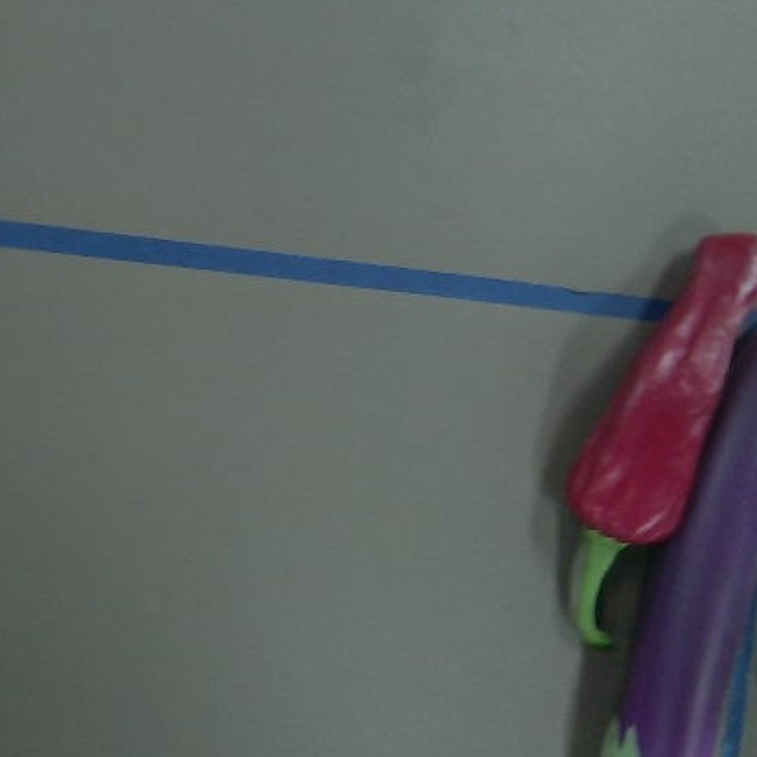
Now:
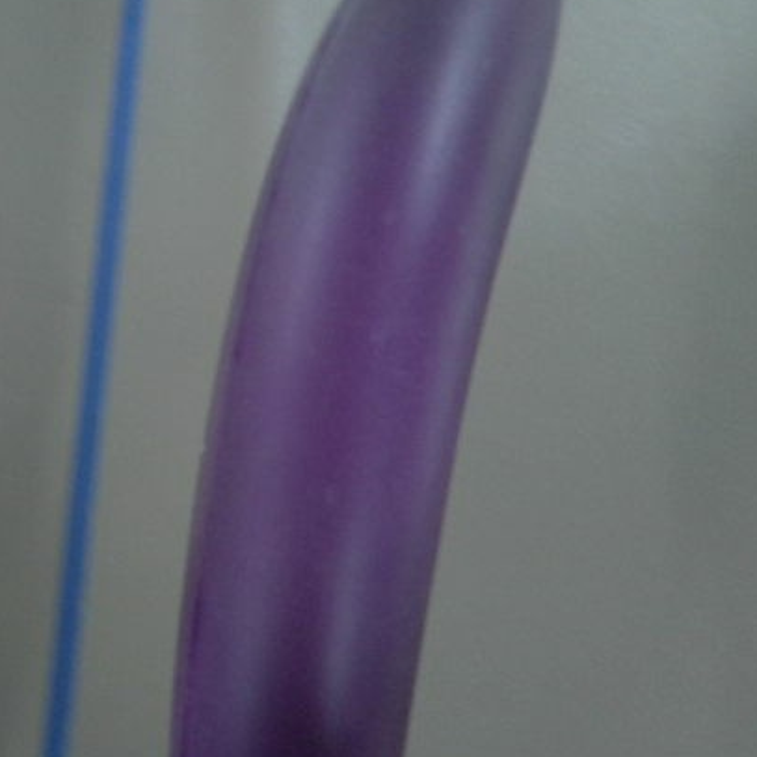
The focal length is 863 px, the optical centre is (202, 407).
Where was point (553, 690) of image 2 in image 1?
[304, 130]
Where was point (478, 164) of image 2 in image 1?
moved
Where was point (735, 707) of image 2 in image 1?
[464, 149]
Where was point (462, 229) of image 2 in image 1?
moved
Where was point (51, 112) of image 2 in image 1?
out of view
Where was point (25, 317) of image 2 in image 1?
out of view
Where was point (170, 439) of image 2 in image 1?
out of view
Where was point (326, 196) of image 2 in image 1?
out of view
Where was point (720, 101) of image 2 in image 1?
out of view
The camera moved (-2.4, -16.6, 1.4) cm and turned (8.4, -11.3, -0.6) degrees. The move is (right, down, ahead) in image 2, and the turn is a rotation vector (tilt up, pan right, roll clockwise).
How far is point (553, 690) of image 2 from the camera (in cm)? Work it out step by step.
Match in image 1: (304, 130)
Lens distortion: small
Corrected for the turn = (304, 130) rotated by (-8.4, 11.3, 0.6) degrees = (479, 258)
Disparity in y = 258 − 690 = -432 px
Pixels from centre = 258 − 407 = -149 px
Depth = (focal length × move down − pixels from centre × move ahead) ÷ disparity = (863 × (-16.6) − (-149) × 1.4) ÷ (-432) = (-14325.8 − (-208.6)) ÷ (-432) = -14117.2 ÷ (-432) = 32.7 cm
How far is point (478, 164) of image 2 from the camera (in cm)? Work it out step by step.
Match in image 1: it moved, so can't triangulate
Depth ≈ 8.5 cm
